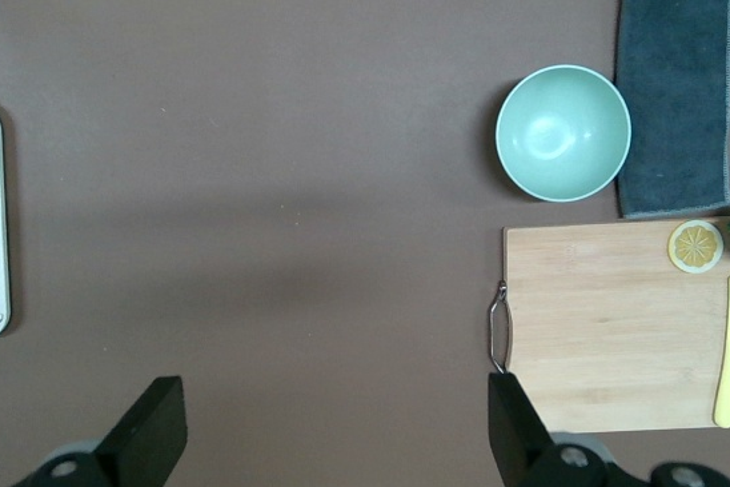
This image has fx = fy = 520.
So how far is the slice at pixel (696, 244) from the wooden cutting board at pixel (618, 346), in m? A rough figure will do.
0.14
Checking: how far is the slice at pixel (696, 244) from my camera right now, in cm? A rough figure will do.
55
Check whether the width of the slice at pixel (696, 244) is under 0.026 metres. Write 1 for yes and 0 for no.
0
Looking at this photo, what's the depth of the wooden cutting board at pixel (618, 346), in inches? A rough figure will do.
22
